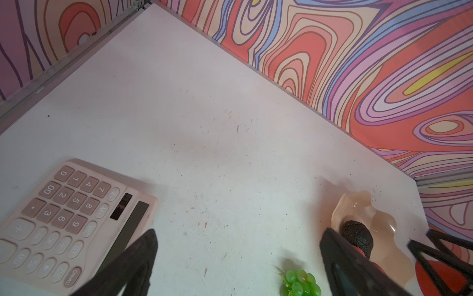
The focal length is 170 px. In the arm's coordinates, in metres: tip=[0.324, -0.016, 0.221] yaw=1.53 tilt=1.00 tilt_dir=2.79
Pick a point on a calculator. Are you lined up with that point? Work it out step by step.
Calculator: pixel (73, 225)
Going straight down, the gripper lands at: (178, 237)
Error right in the picture ~ -0.131 m
Error up in the picture ~ 0.014 m
Picture right, in the arm's axes = (cos(yaw), sin(yaw)) = (cos(1.53), sin(1.53)) = (0.041, 0.999)
Picture up, in the arm's axes = (-sin(yaw), cos(yaw)) = (-0.999, 0.041)
Move = error right * picture right + error up * picture up = -0.131 * (0.041, 0.999) + 0.014 * (-0.999, 0.041) = (-0.019, -0.130) m
Target = tip + move = (0.324, -0.016) + (-0.019, -0.130) = (0.305, -0.146) m
Distance to move = sqrt((-0.019)**2 + (-0.130)**2) = 0.131 m
Lined up (within 0.02 m)? 0.131 >= 0.02, so no
